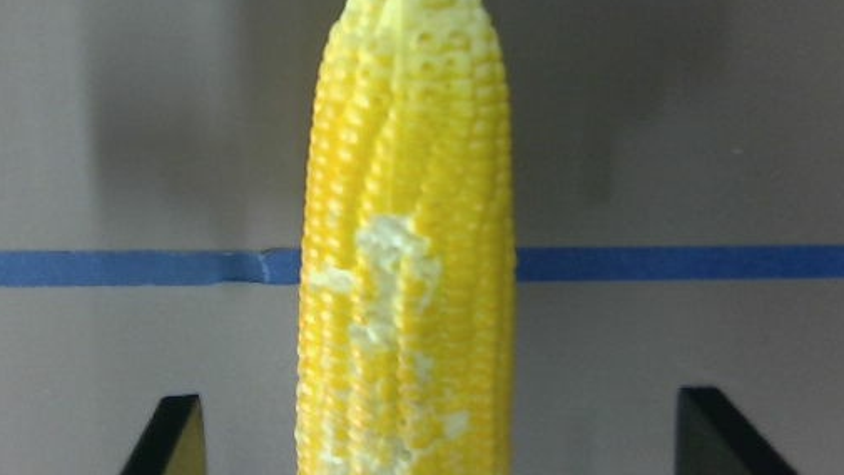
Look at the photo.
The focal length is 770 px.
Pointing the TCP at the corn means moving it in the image up.
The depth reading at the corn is 15 cm.
